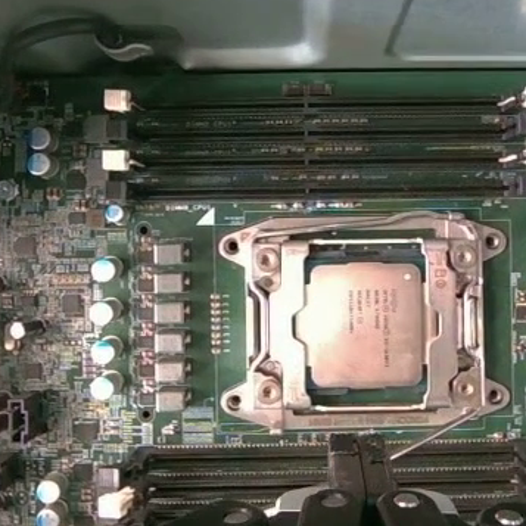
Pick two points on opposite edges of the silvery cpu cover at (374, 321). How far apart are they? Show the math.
Physical size ≈ 8.3 cm
Opposite edges: (246, 325), (481, 319)
Size in pixels = √((481 - 246)² + (325 - 319)²) = 235 px
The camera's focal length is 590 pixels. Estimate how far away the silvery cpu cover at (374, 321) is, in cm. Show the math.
Distance from the camera = focal length × physical size / size in pixels = 590 × 8.3 / 235 = 20.8 cm
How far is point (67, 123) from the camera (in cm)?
21.2
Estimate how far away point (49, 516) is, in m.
0.200
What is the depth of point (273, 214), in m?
0.211
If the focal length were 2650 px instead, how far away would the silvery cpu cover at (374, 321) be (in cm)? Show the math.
Distance from the camera = focal length × physical size / size in pixels = 2650 × 8.3 / 235 = 93.6 cm
